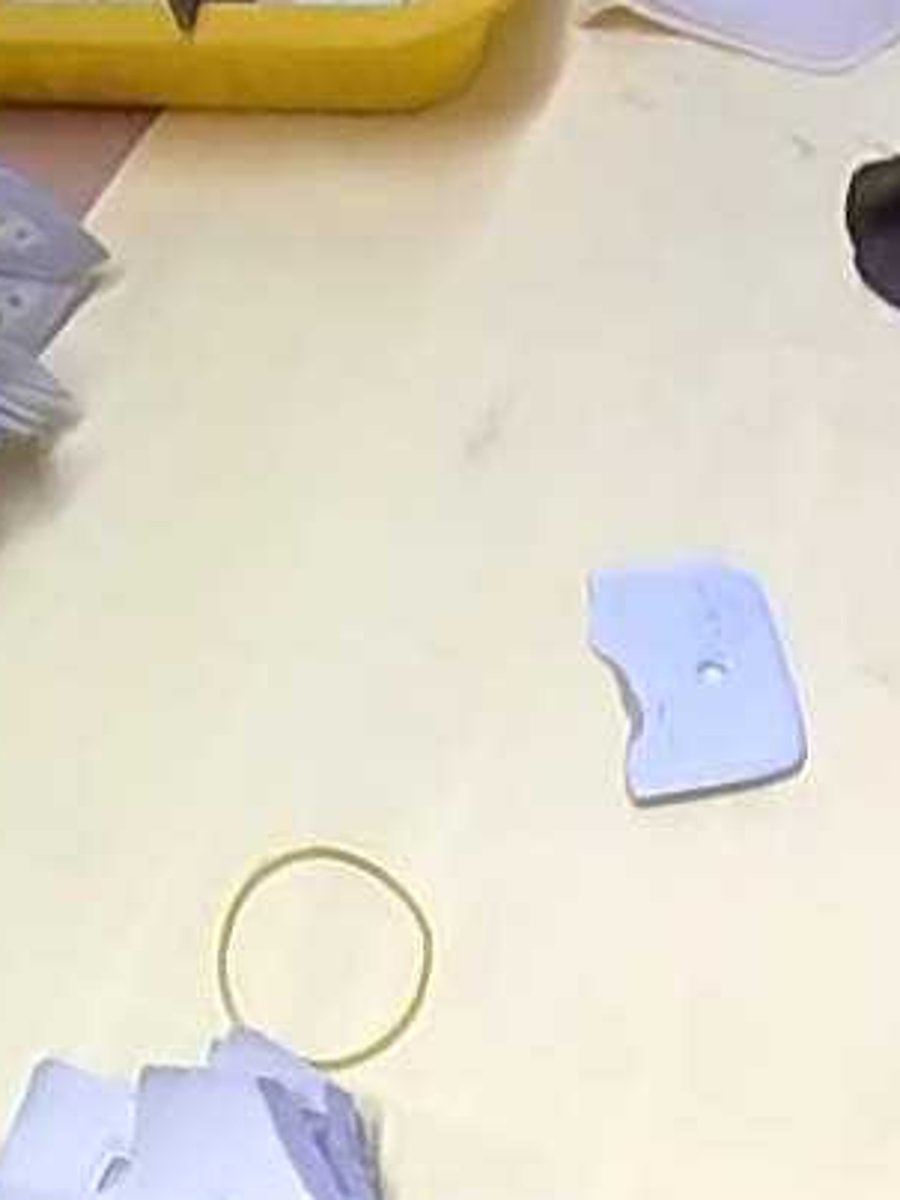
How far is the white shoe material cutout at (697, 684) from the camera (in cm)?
33.7
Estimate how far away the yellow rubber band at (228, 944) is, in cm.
30.3
